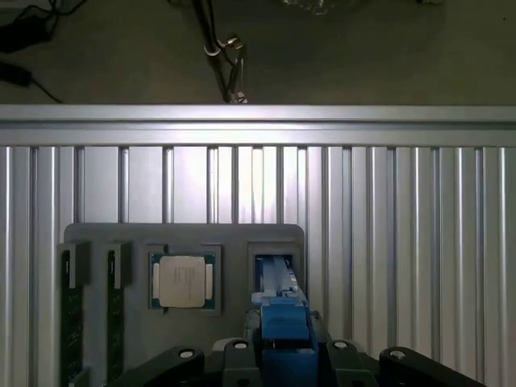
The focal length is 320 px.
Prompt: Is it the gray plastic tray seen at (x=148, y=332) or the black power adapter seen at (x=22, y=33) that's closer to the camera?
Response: The gray plastic tray.

